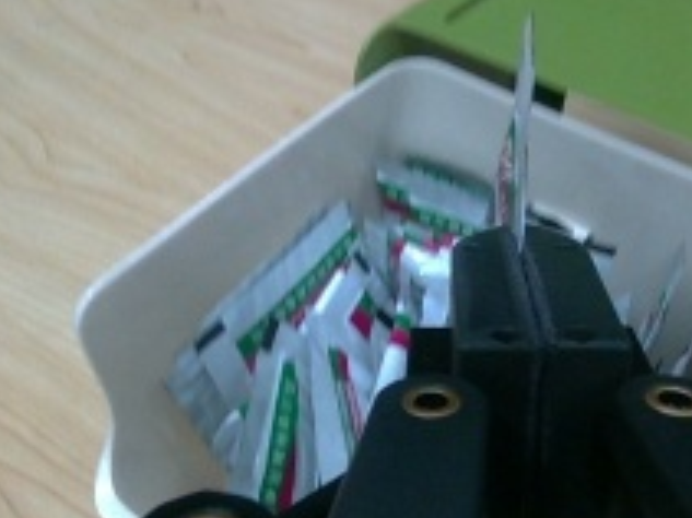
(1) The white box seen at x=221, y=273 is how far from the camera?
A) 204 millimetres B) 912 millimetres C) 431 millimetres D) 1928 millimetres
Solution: A
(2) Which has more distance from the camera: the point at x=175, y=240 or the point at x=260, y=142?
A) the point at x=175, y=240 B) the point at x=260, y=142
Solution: B
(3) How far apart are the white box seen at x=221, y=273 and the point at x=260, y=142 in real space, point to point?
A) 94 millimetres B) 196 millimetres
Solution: B
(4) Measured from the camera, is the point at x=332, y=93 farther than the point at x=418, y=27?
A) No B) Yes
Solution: B
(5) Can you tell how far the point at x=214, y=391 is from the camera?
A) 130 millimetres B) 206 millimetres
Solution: B
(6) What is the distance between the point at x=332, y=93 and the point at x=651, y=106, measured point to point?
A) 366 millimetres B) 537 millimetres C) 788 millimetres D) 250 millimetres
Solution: D
